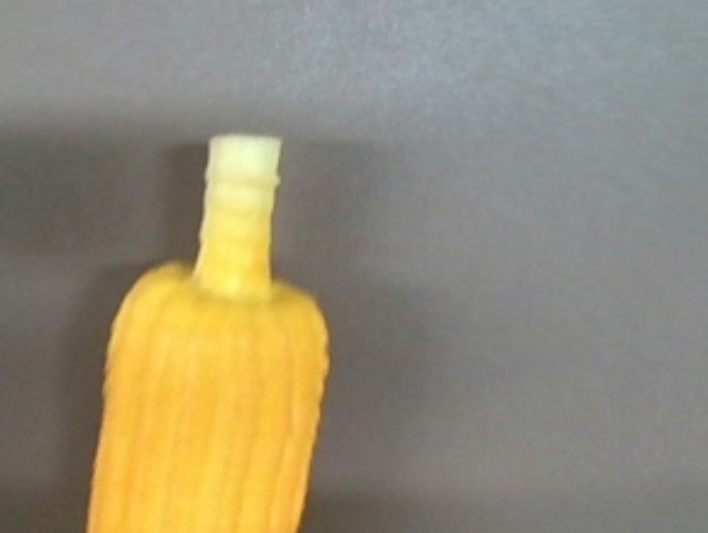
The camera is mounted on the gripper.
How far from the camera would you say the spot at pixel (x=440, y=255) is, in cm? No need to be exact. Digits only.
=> 23
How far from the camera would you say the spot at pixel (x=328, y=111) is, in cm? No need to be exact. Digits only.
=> 22
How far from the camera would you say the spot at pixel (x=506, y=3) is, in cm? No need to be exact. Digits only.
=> 22
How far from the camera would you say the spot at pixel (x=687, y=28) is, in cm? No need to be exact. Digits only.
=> 23
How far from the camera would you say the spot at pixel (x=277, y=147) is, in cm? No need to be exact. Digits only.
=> 21
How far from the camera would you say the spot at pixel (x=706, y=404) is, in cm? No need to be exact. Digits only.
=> 24
